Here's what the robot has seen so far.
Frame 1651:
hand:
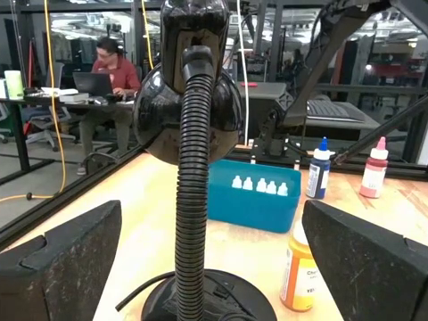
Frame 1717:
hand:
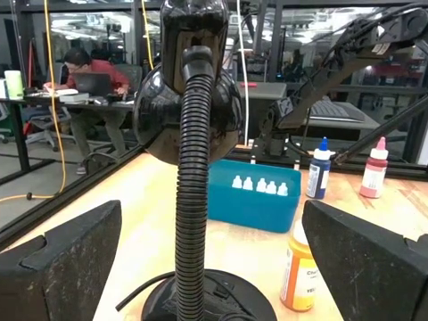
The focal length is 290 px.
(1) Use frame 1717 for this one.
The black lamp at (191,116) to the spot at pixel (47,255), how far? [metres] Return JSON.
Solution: {"answer_m": 0.15}
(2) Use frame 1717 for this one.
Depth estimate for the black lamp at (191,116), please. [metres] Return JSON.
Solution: {"answer_m": 0.20}
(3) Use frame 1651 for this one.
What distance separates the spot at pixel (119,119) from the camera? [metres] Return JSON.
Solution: {"answer_m": 2.44}
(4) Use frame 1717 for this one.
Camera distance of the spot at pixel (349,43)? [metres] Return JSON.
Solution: {"answer_m": 0.51}
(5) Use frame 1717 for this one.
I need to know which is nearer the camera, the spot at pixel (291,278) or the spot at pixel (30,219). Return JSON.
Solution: {"answer": "spot at pixel (291,278)"}
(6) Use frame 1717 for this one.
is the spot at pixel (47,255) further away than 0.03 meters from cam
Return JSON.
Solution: {"answer": true}
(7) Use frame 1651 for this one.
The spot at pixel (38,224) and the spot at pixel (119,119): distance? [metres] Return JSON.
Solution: {"answer_m": 2.14}
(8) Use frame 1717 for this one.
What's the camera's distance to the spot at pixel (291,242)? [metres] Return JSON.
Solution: {"answer_m": 0.30}
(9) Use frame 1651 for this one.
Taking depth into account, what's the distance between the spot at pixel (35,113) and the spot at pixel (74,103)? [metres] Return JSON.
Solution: {"answer_m": 1.81}
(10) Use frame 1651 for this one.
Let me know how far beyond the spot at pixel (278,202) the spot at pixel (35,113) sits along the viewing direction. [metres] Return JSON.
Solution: {"answer_m": 2.88}
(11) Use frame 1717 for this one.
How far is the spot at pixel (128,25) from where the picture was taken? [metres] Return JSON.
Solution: {"answer_m": 3.39}
